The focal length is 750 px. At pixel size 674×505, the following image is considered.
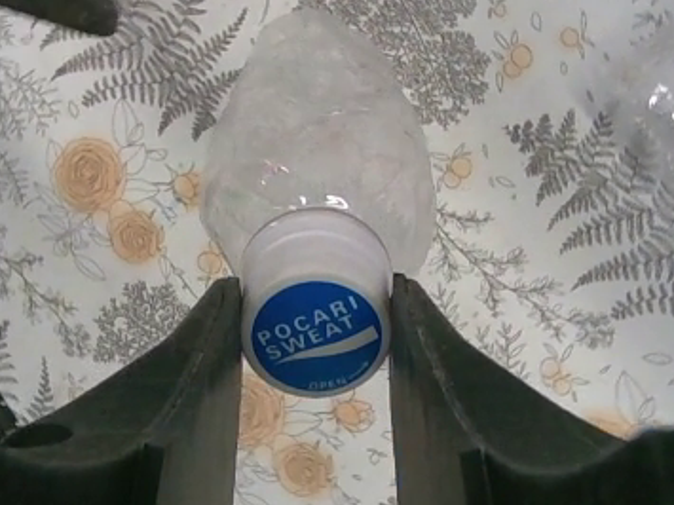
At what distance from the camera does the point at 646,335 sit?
355 mm

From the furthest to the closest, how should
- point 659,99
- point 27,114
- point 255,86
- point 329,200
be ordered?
point 27,114
point 659,99
point 255,86
point 329,200

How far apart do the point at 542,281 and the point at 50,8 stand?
0.278 metres

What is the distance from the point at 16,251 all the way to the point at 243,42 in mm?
166

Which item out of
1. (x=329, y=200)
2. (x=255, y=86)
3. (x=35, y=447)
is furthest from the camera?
(x=255, y=86)

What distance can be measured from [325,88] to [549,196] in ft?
0.657

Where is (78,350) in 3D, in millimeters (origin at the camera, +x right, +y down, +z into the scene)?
(-137, 51, 398)

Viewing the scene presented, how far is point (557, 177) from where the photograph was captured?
355 mm

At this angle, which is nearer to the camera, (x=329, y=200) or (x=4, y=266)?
(x=329, y=200)

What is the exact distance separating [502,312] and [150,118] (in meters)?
0.202

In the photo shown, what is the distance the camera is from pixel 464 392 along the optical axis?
3.46 inches

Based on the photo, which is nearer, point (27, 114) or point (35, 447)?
point (35, 447)

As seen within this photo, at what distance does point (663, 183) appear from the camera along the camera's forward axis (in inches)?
13.70

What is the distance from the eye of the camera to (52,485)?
33 millimetres

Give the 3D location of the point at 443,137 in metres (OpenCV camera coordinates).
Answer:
(0.052, -0.056, 0.361)

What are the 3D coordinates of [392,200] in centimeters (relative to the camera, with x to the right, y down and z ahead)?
(1.3, -1.2, 17.3)

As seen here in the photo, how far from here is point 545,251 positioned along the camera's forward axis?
35.8 cm

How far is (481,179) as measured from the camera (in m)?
0.360

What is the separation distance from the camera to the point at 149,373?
3.70 inches

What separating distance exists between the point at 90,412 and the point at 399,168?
112 millimetres

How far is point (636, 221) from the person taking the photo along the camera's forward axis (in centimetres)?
35.1

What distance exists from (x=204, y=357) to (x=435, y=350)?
3.1cm

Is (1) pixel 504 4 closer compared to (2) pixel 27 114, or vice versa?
(1) pixel 504 4
